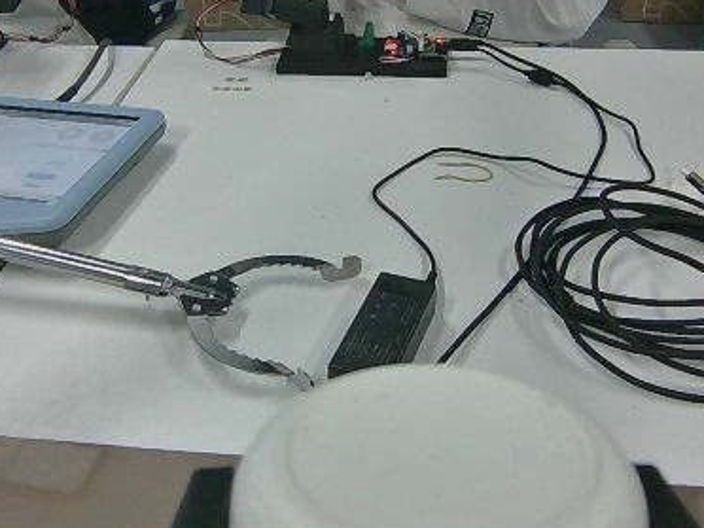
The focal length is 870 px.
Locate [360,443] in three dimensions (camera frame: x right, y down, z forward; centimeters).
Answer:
(0.1, 2.6, 13.0)

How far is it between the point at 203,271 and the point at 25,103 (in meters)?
0.317

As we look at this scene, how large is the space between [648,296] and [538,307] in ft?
0.279

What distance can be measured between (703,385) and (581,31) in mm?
850

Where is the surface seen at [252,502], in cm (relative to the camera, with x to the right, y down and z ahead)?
(-1.4, 3.2, 12.3)

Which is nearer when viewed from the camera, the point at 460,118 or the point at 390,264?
the point at 390,264

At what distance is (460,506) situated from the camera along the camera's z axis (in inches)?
4.65

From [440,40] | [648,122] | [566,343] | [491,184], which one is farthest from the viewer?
[440,40]

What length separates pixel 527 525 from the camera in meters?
0.115

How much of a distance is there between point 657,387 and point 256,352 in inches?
11.03

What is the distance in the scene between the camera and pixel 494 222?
2.480 feet

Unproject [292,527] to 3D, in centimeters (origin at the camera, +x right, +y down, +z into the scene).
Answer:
(-0.8, 3.4, 11.6)

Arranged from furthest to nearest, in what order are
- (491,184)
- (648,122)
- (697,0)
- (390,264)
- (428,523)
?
(697,0)
(648,122)
(491,184)
(390,264)
(428,523)

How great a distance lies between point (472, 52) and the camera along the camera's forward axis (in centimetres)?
101.6

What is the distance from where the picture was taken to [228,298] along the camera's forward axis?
66.2cm

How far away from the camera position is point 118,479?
467 mm

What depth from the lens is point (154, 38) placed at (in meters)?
1.306

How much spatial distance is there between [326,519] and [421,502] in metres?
0.013

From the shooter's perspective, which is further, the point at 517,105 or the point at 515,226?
the point at 517,105

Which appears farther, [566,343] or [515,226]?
[515,226]

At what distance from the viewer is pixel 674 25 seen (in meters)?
2.664

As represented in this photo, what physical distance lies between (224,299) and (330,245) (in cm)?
11.9

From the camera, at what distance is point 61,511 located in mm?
453
